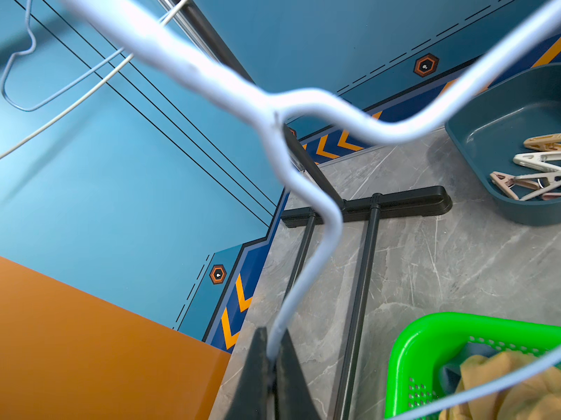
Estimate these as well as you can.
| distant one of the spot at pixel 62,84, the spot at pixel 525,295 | the spot at pixel 62,84 |
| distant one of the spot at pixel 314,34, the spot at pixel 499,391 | the spot at pixel 314,34 |
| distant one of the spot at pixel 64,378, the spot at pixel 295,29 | the spot at pixel 295,29 |
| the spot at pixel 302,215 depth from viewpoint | 61.7 centimeters |
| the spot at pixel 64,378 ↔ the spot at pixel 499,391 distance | 55.1 centimeters |
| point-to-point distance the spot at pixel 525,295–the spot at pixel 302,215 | 41.0 centimeters |
